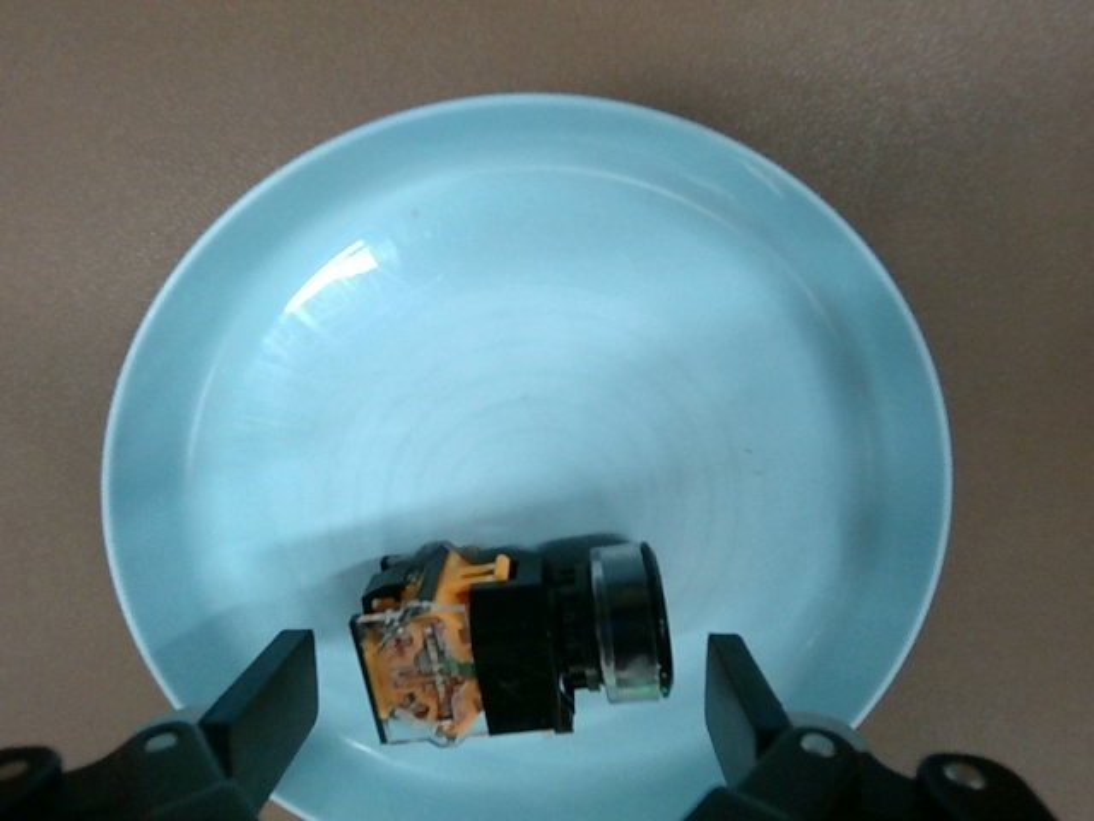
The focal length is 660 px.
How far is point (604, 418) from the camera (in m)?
0.15
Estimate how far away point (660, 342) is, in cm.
14.9
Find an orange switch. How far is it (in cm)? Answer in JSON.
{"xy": [510, 642], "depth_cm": 13.8}
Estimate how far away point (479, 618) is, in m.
0.14
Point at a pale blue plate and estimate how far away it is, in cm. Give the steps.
Location: (515, 308)
Edges: (103, 458), (949, 458)
Apparent span = 949 - 103 = 846 px
True span ~ 18.0 cm
Distance from the camera = focal length * true span / apparent span = 660 * 18.0 / 846 = 14.0 cm
